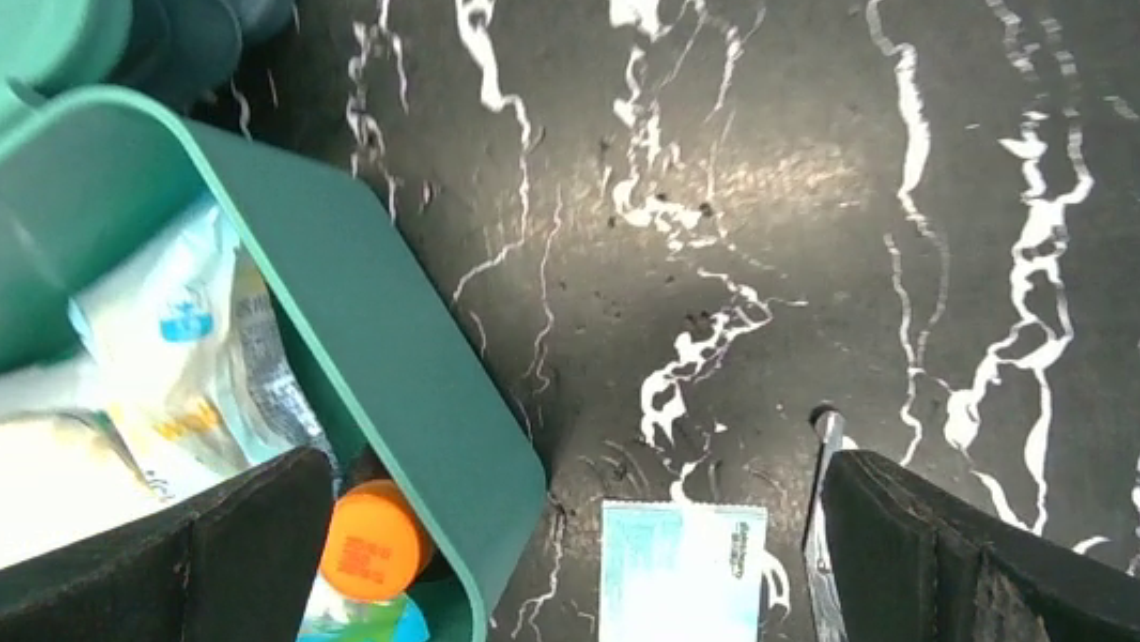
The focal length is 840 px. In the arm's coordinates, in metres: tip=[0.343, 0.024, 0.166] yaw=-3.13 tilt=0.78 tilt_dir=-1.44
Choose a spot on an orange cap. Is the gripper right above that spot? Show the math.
Orange cap: at (379, 551)
Going straight down, the gripper lands at: (638, 370)
Offset right in the picture ≈ -0.057 m
Offset up in the picture ≈ -0.035 m
Picture right, in the arm's axes = (cos(yaw), sin(yaw)) = (cos(-3.13), sin(-3.13)) = (-1.000, -0.012)
Picture up, in the arm's axes = (-sin(yaw), cos(yaw)) = (0.012, -1.000)
Move = offset right × picture right + offset up × picture up = -0.057 × (-1.000, -0.012) + (-0.035) × (0.012, -1.000) = (0.057, 0.036) m
New position = tip + move = (0.343, 0.024) + (0.057, 0.036) = (0.400, 0.060) m
Length of the move = √(0.057² + 0.036²) = 0.067 m
Lined up (within 0.02 m)? 0.067 ≥ 0.02, so no
